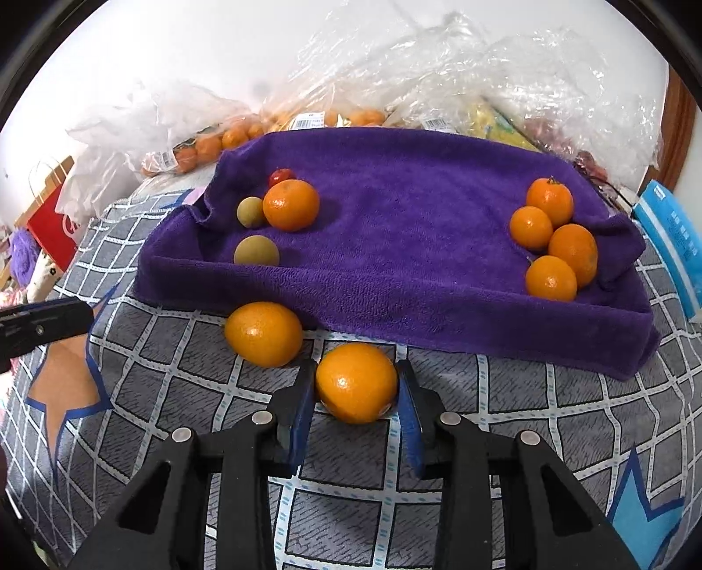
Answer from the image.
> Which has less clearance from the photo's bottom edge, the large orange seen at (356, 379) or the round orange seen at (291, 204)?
the large orange
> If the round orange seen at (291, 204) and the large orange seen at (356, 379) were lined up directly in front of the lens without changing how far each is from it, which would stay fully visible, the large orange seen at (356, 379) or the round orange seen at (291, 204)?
the large orange
